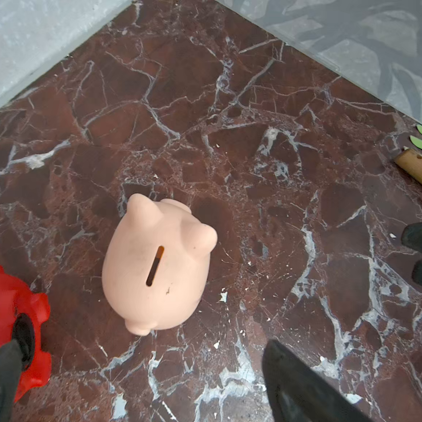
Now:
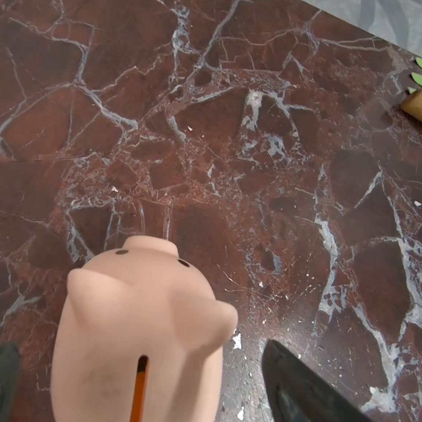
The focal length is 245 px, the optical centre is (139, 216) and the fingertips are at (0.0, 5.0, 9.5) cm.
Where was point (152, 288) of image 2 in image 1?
[173, 216]
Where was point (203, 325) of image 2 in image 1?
[197, 236]
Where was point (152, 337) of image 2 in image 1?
[168, 239]
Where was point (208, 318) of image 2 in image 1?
[202, 233]
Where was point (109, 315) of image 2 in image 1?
[147, 223]
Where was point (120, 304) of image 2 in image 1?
[154, 218]
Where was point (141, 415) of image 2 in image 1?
[155, 273]
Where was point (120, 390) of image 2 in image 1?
[146, 259]
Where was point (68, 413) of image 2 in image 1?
[115, 268]
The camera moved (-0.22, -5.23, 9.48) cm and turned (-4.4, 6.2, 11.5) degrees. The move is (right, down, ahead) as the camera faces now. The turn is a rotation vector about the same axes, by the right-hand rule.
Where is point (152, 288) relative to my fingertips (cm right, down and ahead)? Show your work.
In image 1: (173, 216)
Lens distortion: small
Without the rotation = (173, 216) rotated by (4.4, -6.2, -11.5) degrees = (144, 193)
Parallax in y = 193 − 288 = -95 px
Pixels from centre = 193 − 216 = -23 px
Depth = (focal length × move down − pixels from centre × move ahead) / parallax = (245 × (-5.23) − (-23) × 9.48) / (-95) = (-1281.35 − (-218.04)) / (-95) = -1063.31 / (-95) = 11.2 cm
Right of the camera ≈ 0.6 cm
Down from the camera ≈ 3.1 cm
Offset = (right, down, depth) − fingertips = (0.6, 3.1, 11.2) − (0.0, 5.0, 9.5) = (0.6, -1.9, 1.7) cm
If I closed now, would that point be between the fingertips? no
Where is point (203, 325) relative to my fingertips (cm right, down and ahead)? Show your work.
In image 1: (197, 236)
Lens distortion: small
Without the rotation = (197, 236) rotated by (4.4, -6.2, -11.5) degrees = (171, 208)
Parallax in y = 208 − 325 = -117 px
Pixels from centre = 208 − 216 = -8 px
Depth = (focal length × move down − pixels from centre × move ahead) / parallax = (245 × (-5.23) − (-8) × 9.48) / (-117) = (-1281.35 − (-75.84)) / (-117) = -1205.51 / (-117) = 10.3 cm
Right of the camera ≈ 2.7 cm
Down from the camera ≈ 4.3 cm
Offset = (right, down, depth) − fingertips = (2.7, 4.3, 10.3) − (0.0, 5.0, 9.5) = (2.7, -0.7, 0.8) cm
If I closed now, would that point be between the fingertips? maybe
